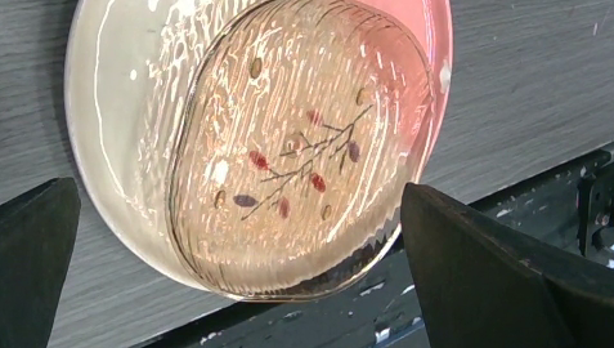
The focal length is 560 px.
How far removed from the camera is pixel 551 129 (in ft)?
1.367

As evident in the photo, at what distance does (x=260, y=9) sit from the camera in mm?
243

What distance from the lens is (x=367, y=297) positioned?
35.0 cm

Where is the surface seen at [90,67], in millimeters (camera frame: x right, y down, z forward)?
(-83, -41, 203)

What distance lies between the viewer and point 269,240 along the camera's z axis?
28.3cm

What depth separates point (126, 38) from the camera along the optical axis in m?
0.211

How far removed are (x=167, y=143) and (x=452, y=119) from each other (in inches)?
7.46

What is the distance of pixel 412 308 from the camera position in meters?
0.379

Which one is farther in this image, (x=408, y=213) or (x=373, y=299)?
(x=373, y=299)

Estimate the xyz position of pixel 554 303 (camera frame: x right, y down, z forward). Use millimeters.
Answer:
(33, 17, 81)

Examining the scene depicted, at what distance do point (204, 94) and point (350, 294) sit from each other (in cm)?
16.1

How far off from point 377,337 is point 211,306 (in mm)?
128

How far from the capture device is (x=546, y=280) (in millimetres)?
85

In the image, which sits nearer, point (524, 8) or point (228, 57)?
point (228, 57)

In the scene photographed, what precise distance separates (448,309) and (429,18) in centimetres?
21.4

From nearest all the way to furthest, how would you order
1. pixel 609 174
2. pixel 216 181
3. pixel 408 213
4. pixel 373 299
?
pixel 408 213
pixel 216 181
pixel 373 299
pixel 609 174

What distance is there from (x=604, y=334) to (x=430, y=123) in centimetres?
25.0

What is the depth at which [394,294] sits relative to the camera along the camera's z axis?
0.364 metres

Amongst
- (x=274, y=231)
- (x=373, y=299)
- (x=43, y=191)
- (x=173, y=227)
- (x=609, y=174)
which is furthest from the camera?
(x=609, y=174)

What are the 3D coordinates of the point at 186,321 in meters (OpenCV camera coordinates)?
(-0.060, 0.073, 0.277)

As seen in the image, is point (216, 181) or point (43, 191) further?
point (216, 181)

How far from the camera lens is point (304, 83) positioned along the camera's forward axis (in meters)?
0.266
